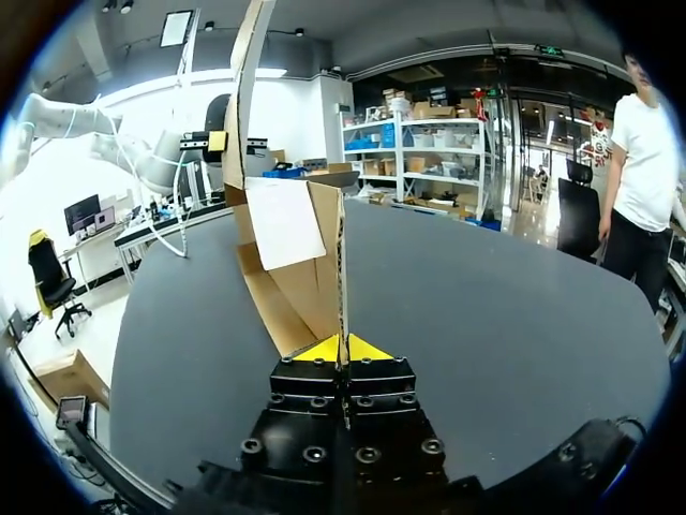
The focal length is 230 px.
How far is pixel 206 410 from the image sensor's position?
0.378 feet

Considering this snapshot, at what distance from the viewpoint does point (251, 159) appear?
108.10 inches

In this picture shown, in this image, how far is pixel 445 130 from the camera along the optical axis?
2.212 metres

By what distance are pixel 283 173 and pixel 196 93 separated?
203.1 cm

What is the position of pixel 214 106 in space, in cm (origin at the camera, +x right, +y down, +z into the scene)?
(-19.6, -22.8, 24.2)

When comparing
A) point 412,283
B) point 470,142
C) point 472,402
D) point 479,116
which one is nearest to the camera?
point 472,402

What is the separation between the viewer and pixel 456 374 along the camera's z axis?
14.1 centimetres

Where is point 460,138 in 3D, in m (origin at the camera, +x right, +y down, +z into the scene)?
(1.382, -1.421, 2.179)

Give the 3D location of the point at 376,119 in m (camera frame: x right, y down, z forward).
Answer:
(0.471, -2.044, 2.880)

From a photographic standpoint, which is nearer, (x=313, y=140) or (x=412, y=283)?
(x=412, y=283)

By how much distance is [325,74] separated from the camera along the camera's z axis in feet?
9.623

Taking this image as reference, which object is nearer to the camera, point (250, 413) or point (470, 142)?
point (250, 413)

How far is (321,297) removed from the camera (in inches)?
5.94

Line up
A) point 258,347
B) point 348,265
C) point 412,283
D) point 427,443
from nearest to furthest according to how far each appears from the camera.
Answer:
point 427,443 < point 258,347 < point 412,283 < point 348,265

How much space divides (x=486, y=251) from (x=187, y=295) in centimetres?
48.6

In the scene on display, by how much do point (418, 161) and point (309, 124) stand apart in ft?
6.670

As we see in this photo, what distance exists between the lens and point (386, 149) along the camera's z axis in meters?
2.856

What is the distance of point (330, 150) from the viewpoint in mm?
3501

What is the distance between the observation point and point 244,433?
4.09 inches

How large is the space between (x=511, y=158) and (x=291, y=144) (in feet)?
10.498

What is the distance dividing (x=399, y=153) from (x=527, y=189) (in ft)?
10.097

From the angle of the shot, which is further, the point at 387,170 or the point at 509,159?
the point at 387,170

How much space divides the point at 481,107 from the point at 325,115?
98.77 inches
